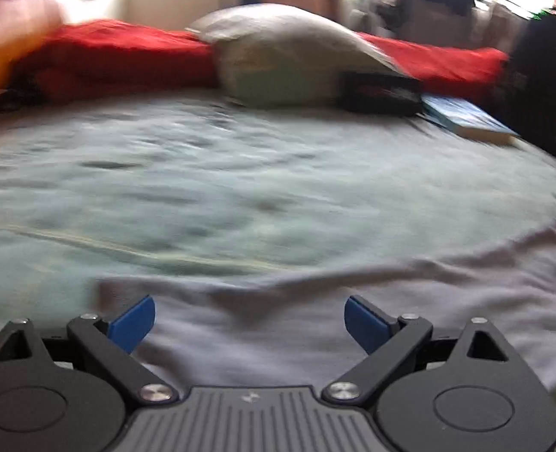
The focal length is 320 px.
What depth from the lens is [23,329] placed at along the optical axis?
0.242ft

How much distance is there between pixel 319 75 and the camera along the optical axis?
0.61m

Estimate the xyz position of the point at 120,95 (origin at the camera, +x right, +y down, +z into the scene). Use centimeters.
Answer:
(-37.2, -31.5, 65.8)

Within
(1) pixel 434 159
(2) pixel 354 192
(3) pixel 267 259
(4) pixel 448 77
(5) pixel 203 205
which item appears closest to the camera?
(3) pixel 267 259

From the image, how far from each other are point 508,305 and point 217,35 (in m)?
0.83

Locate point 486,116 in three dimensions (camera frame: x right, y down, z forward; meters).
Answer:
(0.545, -0.276, 0.665)

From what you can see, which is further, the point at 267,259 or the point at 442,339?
the point at 267,259

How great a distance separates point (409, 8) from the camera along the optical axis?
141.9 centimetres

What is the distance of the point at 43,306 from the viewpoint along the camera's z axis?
16.6 cm

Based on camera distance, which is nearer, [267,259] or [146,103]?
[267,259]

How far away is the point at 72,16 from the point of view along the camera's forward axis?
3.896 feet

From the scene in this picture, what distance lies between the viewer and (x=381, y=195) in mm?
332

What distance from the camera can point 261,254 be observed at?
0.24 meters

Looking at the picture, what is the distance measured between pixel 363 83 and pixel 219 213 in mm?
490

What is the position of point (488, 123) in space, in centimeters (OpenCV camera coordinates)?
(50.6, -23.8, 61.3)

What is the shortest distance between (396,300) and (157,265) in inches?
6.63

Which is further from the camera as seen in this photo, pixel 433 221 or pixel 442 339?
pixel 433 221

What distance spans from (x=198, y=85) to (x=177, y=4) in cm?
181.6

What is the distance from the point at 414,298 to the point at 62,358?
20.3 centimetres

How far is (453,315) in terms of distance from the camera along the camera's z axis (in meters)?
0.19

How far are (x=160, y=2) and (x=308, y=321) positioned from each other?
254.3 centimetres

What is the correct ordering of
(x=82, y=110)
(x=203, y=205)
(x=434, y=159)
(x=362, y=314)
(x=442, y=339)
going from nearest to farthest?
(x=442, y=339), (x=362, y=314), (x=203, y=205), (x=434, y=159), (x=82, y=110)

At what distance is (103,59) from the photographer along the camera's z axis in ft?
2.06
